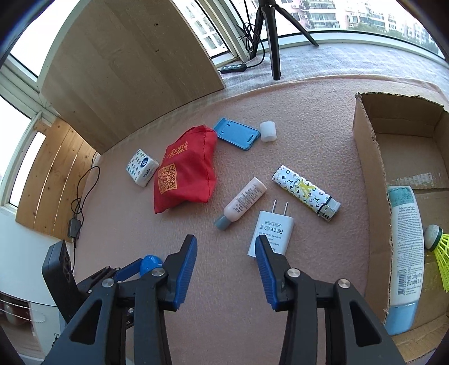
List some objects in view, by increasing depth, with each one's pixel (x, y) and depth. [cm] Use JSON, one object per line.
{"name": "patterned lighter", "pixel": [322, 203], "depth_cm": 15.5}
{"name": "white power adapter", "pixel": [277, 228], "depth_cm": 15.6}
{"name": "small white bottle", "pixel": [255, 189], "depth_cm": 18.6}
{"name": "red fabric pouch", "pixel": [185, 172], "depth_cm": 21.4}
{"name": "white plastic cap", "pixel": [267, 129], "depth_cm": 21.6}
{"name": "blue ball", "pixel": [149, 262], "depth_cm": 22.2}
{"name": "blue phone case", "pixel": [242, 136], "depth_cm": 24.0}
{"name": "white tissue pack", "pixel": [142, 167], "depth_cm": 29.1}

